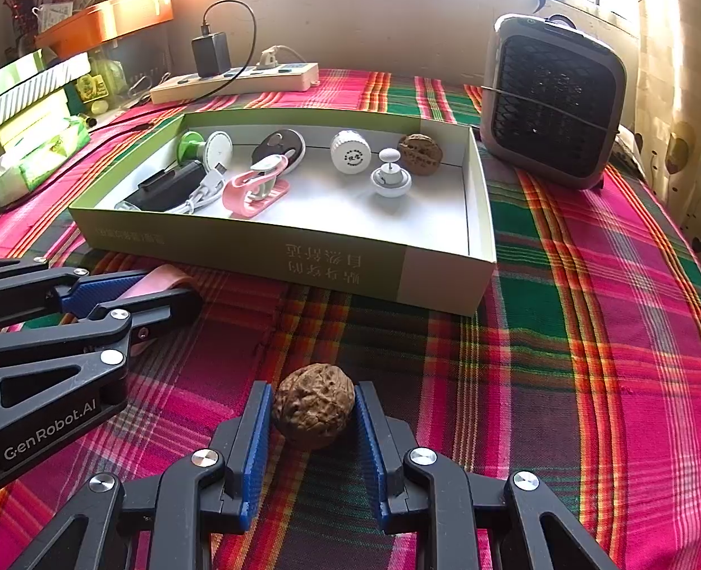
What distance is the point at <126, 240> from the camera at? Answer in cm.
16.8
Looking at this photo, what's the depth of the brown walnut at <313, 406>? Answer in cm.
10.3
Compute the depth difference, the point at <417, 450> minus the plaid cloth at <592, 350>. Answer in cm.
-6.2
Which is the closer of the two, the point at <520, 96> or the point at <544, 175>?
point at <520, 96>
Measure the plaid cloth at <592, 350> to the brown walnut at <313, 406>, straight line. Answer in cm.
14.1
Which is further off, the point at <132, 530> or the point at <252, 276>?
point at <252, 276>
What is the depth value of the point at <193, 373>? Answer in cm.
13.1
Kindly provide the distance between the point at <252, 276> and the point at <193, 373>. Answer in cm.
5.8
